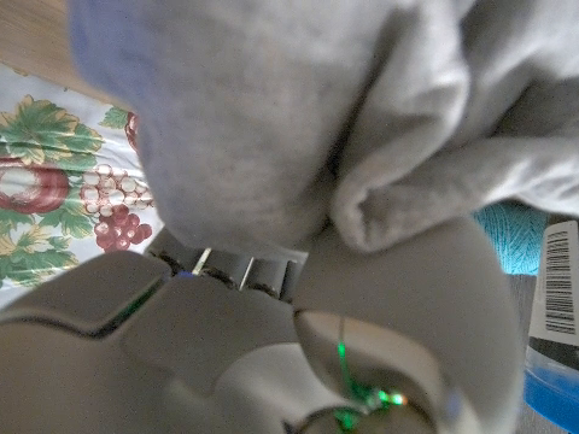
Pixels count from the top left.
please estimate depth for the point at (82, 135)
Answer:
31.5 centimeters
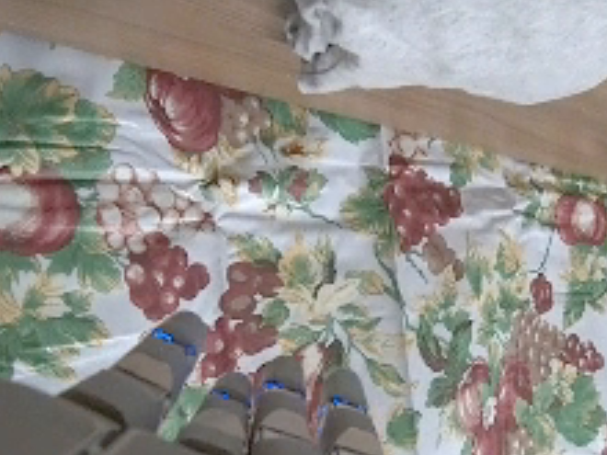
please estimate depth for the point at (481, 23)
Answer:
25.4 centimeters
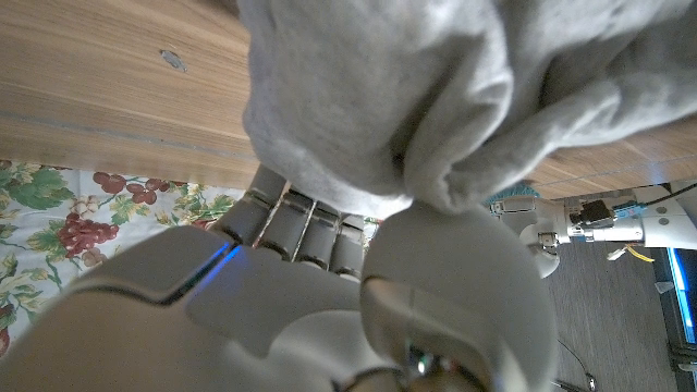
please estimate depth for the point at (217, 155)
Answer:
44.2 centimeters
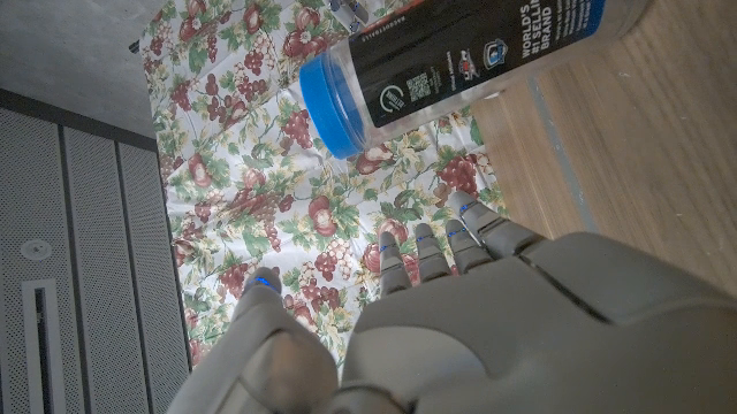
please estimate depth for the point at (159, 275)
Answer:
123.9 centimeters
